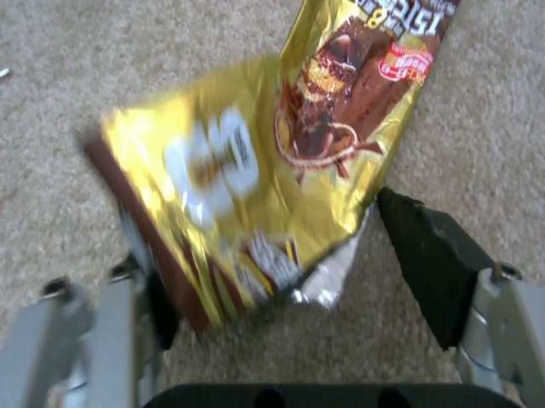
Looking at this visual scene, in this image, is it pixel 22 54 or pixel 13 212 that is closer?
pixel 13 212

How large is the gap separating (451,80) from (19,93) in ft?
0.788

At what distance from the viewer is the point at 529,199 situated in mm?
127

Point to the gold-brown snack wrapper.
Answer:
(267,164)

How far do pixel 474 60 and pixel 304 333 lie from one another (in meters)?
0.146

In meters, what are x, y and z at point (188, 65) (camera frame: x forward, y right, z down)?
(0.159, -0.049, -0.061)

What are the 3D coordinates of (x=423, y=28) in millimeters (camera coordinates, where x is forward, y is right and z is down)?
(150, 83, -73)

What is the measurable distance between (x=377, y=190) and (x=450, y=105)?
5.9 centimetres

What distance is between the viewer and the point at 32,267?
12.5 cm

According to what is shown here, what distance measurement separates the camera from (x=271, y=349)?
114 millimetres

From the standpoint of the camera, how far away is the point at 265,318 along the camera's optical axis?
11.7cm

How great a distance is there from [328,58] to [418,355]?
114mm

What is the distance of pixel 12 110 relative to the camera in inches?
5.94

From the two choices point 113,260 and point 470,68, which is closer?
point 113,260

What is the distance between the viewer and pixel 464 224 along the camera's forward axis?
12.5 cm

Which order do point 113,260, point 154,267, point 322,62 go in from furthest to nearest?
1. point 322,62
2. point 113,260
3. point 154,267

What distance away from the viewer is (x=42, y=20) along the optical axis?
6.75 inches

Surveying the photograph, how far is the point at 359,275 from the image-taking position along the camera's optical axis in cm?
12.2
